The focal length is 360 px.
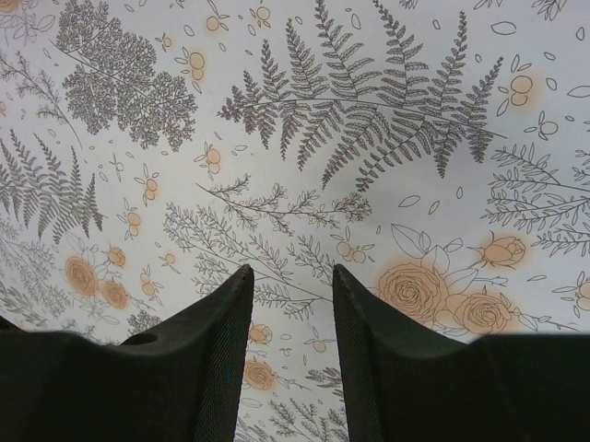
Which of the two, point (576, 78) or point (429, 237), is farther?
point (429, 237)

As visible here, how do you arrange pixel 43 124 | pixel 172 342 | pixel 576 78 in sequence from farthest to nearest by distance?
1. pixel 43 124
2. pixel 576 78
3. pixel 172 342

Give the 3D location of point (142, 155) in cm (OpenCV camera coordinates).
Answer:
(-11.2, -5.1, 26.3)

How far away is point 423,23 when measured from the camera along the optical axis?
0.175 m

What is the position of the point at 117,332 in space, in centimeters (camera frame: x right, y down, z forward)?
(-16.5, 10.0, 33.4)

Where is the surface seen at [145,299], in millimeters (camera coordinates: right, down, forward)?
(-128, 64, 307)

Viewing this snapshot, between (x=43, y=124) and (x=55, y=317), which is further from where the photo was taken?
(x=55, y=317)

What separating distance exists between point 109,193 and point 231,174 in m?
0.116

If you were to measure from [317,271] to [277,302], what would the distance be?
0.042m

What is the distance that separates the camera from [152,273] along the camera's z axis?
0.294 m

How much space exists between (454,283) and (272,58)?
0.166 meters

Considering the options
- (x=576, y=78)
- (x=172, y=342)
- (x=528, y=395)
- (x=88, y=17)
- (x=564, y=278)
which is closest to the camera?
(x=528, y=395)

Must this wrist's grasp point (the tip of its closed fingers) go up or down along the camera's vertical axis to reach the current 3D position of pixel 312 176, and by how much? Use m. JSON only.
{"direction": "up", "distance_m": 0.049}

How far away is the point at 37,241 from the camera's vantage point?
34.0cm

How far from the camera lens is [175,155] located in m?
0.252

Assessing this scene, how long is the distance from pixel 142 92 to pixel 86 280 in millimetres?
185

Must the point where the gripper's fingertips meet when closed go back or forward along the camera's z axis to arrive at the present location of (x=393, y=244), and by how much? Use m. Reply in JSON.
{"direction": "forward", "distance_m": 0.064}

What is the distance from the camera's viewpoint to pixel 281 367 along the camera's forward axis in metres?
0.272

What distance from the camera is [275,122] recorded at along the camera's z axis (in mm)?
218

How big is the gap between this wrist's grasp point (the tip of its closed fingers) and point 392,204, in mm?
86

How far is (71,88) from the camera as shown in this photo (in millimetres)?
270

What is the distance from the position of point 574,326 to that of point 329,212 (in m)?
0.145

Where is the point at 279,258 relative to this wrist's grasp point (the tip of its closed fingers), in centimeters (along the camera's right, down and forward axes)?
(-0.9, 0.3, 9.6)

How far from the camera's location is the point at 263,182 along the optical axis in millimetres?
233

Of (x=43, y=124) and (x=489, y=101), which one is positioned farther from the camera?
(x=43, y=124)

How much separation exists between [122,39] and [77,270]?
0.675 feet

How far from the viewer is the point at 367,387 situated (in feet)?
0.240
